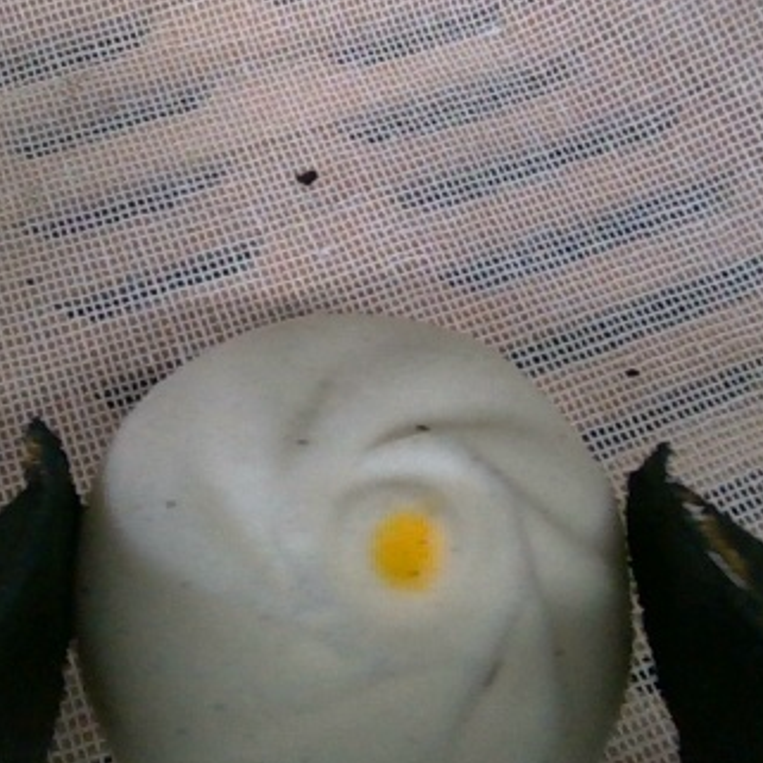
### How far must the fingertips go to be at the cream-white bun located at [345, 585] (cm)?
2.6 centimeters

